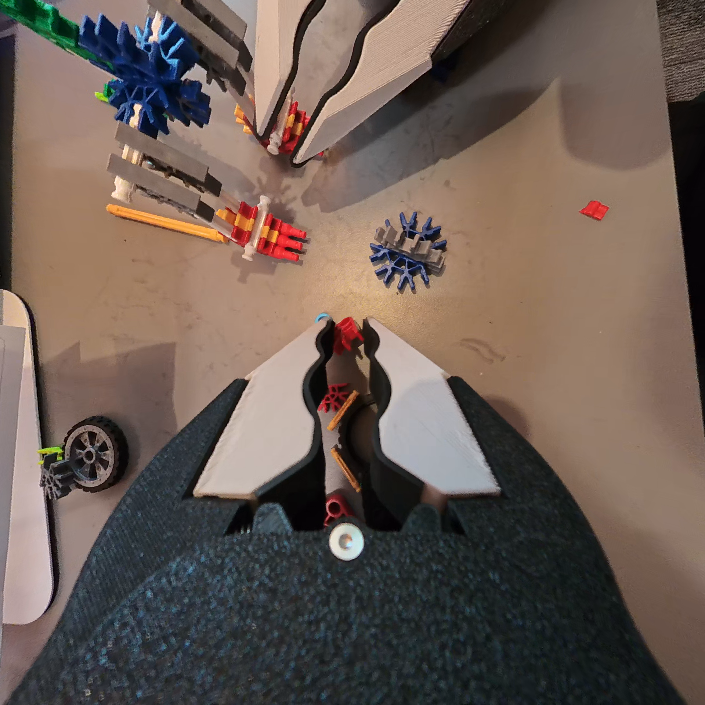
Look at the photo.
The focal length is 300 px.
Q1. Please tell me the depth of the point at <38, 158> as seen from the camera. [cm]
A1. About 20.5 centimetres

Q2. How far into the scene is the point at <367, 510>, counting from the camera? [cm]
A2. About 15.5 centimetres

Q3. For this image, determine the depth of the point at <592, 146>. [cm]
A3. About 13.7 centimetres

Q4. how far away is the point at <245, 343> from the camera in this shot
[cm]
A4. About 17.2 centimetres

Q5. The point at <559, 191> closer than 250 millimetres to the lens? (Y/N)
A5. Y

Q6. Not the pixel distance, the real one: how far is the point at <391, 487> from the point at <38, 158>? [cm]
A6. About 31.3 centimetres

